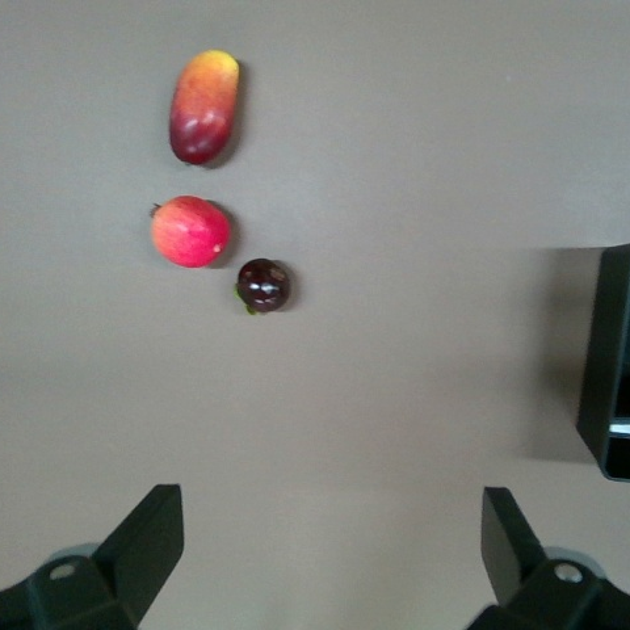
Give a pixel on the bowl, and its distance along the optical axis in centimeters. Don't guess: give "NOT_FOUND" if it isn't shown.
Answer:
NOT_FOUND
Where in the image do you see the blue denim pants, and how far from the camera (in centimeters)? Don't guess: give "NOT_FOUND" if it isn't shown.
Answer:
NOT_FOUND
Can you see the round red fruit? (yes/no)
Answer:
Yes
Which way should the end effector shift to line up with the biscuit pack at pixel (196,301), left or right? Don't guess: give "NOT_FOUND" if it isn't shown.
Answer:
NOT_FOUND
